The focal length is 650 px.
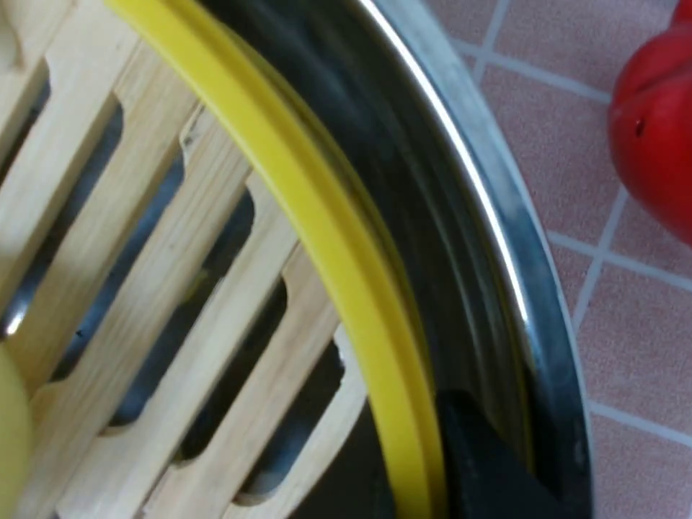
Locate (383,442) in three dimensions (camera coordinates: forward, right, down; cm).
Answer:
(8.1, 0.5, 2.3)

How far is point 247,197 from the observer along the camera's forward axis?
0.412 feet

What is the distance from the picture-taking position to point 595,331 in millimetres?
168

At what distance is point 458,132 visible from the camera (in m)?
0.09

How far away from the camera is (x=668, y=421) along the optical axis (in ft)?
0.55

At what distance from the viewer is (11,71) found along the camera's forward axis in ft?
0.40

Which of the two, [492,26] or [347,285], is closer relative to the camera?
[347,285]

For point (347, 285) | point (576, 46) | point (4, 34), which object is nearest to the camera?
point (347, 285)

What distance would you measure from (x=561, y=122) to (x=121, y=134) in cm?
10.8

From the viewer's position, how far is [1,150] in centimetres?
12.6

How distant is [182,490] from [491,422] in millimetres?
63

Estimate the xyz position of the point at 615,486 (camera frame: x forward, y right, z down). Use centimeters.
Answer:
(16.8, 7.1, 6.0)

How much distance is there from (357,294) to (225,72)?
31 millimetres

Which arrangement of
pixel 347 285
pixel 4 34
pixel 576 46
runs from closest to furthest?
1. pixel 347 285
2. pixel 4 34
3. pixel 576 46

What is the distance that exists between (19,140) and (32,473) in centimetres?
6.3

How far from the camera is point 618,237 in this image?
16.8 cm

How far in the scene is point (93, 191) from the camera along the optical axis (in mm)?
125

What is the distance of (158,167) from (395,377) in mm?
66

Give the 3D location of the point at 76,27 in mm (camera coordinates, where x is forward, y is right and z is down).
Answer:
(120, -47, -41)

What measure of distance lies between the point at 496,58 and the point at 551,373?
104mm

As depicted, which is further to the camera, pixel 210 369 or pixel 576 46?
pixel 576 46

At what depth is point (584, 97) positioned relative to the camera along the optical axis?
0.555 feet

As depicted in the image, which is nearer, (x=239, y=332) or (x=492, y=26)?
(x=239, y=332)
